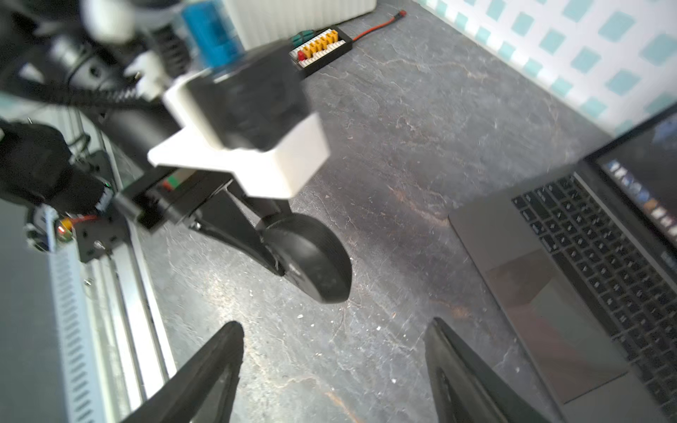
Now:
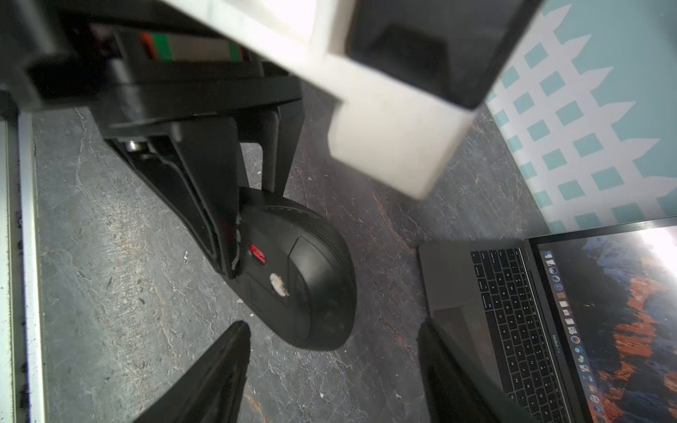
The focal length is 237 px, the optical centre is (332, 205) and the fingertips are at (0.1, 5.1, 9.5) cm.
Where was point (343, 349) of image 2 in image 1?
[401, 334]
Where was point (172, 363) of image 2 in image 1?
[264, 379]
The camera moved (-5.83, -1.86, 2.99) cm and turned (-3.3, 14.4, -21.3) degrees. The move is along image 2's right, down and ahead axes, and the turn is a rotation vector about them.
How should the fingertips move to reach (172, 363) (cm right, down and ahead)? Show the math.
In image 1: (264, 379)
Lens distortion: small, but non-square pixels can throw off triangulation
Estimated depth ≈ 22.9 cm
Right of the camera ≈ -15.5 cm
Down from the camera ≈ 14.4 cm
Offset = (right, down, depth) − fingertips = (-15.5, 14.4, 22.9) − (0.1, 5.1, 9.5) = (-15.6, 9.3, 13.4) cm
Between the fingers? no
